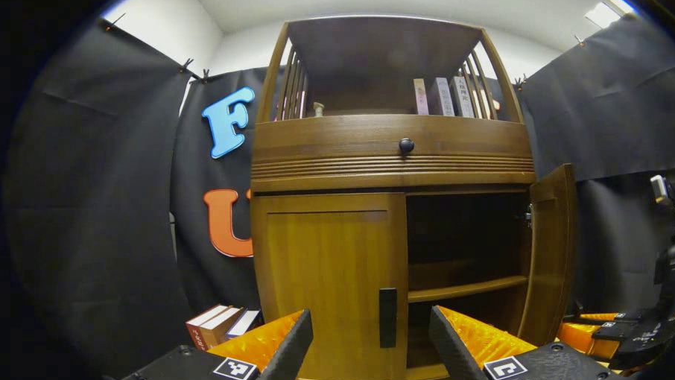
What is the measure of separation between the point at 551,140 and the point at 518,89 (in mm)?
474

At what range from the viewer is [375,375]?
37.9 cm

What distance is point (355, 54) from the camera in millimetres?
688

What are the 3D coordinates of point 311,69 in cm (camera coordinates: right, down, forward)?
(-11.5, -49.9, 77.2)

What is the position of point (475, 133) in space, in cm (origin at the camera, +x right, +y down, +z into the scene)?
(25.2, -12.7, 38.0)

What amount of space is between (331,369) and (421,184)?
49.5cm

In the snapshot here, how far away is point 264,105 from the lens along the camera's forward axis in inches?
18.54

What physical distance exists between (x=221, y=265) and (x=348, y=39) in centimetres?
103.4

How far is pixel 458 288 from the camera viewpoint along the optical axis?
14.45 inches

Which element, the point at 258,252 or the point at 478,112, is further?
the point at 478,112

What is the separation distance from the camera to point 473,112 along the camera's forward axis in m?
0.619

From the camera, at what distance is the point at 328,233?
0.401 m

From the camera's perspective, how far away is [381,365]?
0.378 m

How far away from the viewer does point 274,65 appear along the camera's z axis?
1.648ft

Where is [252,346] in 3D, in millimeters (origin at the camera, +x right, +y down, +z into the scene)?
(-47, 86, 90)

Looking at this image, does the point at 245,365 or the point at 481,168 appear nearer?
the point at 245,365

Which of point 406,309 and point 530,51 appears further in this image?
point 530,51

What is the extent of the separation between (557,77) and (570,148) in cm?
44.0

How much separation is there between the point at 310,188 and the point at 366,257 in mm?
163

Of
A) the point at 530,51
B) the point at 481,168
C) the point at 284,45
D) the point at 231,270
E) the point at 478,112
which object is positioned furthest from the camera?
the point at 530,51

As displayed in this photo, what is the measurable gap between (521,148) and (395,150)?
0.857 feet

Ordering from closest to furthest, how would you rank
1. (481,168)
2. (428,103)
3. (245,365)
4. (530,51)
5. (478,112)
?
(245,365) → (481,168) → (478,112) → (428,103) → (530,51)

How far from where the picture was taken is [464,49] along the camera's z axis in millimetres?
577
